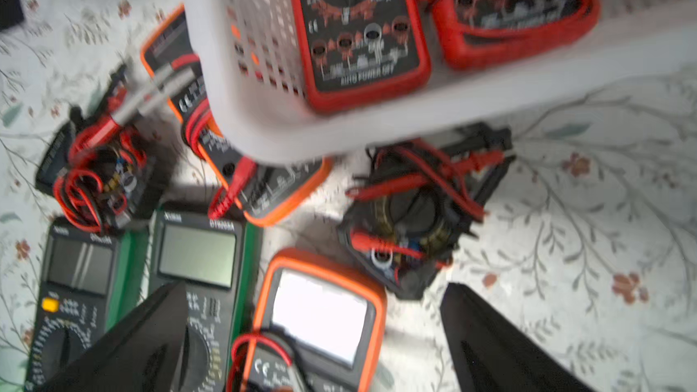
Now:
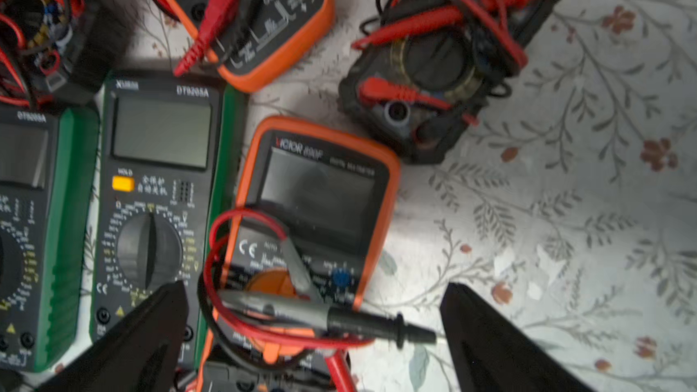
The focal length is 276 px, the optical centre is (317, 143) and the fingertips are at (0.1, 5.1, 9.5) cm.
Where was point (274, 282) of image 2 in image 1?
out of view
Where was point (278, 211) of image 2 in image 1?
[286, 336]
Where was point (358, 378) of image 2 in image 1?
out of view
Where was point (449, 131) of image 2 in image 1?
[424, 275]
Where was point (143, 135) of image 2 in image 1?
[183, 257]
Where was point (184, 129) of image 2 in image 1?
[214, 253]
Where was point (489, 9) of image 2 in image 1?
[448, 177]
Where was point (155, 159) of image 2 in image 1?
[190, 277]
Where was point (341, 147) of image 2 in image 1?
[335, 285]
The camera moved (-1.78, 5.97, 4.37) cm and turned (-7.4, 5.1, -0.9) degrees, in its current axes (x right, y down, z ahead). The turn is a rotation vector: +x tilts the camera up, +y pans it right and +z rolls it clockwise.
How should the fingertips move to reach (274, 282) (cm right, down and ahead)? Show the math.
Match in image 1: out of view, so can't triangulate
Depth ≈ 14.5 cm
Right of the camera ≈ -2.3 cm
Down from the camera ≈ 6.8 cm
Offset = (right, down, depth) − fingertips = (-2.3, 6.8, 14.5) − (0.1, 5.1, 9.5) = (-2.4, 1.7, 5.0) cm
Between the fingers? no
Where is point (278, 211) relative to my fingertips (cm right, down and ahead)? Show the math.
Match in image 1: (286, 336)
Lens distortion: small, but non-square pixels can throw off triangulation
Depth ≈ 15.0 cm
Right of the camera ≈ -2.1 cm
Down from the camera ≈ 3.4 cm
Offset = (right, down, depth) − fingertips = (-2.1, 3.4, 15.0) − (0.1, 5.1, 9.5) = (-2.2, -1.7, 5.5) cm
Between the fingers? no
